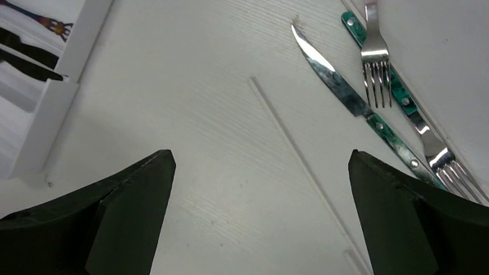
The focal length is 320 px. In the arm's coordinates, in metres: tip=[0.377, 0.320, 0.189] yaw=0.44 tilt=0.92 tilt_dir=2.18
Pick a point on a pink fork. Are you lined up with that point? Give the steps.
Pink fork: pixel (373, 41)
Where the gripper would land if lowered straight down: (302, 141)
Offset right in the image ≈ 0.070 m
Offset up in the image ≈ 0.095 m
Image right, in the arm's axes = (cos(yaw), sin(yaw)) = (cos(0.44), sin(0.44)) = (0.905, 0.426)
Image up, in the arm's axes = (-sin(yaw), cos(yaw)) = (-0.426, 0.905)
Move = offset right × image right + offset up × image up = 0.070 × (0.905, 0.426) + 0.095 × (-0.426, 0.905) = (0.023, 0.116) m
New position = tip + move = (0.377, 0.320) + (0.023, 0.116) = (0.400, 0.436) m
Distance to move = √(0.023² + 0.116²) = 0.118 m
Lined up (within 0.02 m)? 0.118 ≥ 0.02, so no
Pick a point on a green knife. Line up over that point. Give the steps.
Green knife: pixel (323, 69)
Where the gripper would land if lowered straight down: (302, 141)
Offset right in the image ≈ 0.023 m
Offset up in the image ≈ 0.072 m
Image right, in the arm's axes = (cos(yaw), sin(yaw)) = (cos(0.44), sin(0.44)) = (0.905, 0.426)
Image up, in the arm's axes = (-sin(yaw), cos(yaw)) = (-0.426, 0.905)
Move = offset right × image right + offset up × image up = 0.023 × (0.905, 0.426) + 0.072 × (-0.426, 0.905) = (-0.010, 0.075) m
New position = tip + move = (0.377, 0.320) + (-0.010, 0.075) = (0.367, 0.395) m
Distance to move = √((-0.010)² + 0.075²) = 0.076 m
Lined up before moving (within 0.02 m)? 0.076 ≥ 0.02, so no
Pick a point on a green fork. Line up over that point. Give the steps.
Green fork: pixel (401, 101)
Where the gripper would land if lowered straight down: (302, 141)
Offset right in the image ≈ 0.094 m
Offset up in the image ≈ 0.037 m
Image right, in the arm's axes = (cos(yaw), sin(yaw)) = (cos(0.44), sin(0.44)) = (0.905, 0.426)
Image up, in the arm's axes = (-sin(yaw), cos(yaw)) = (-0.426, 0.905)
Move = offset right × image right + offset up × image up = 0.094 × (0.905, 0.426) + 0.037 × (-0.426, 0.905) = (0.069, 0.074) m
New position = tip + move = (0.377, 0.320) + (0.069, 0.074) = (0.446, 0.394) m
Distance to move = √(0.069² + 0.074²) = 0.101 m
Lined up before moving (within 0.02 m)? 0.101 ≥ 0.02, so no
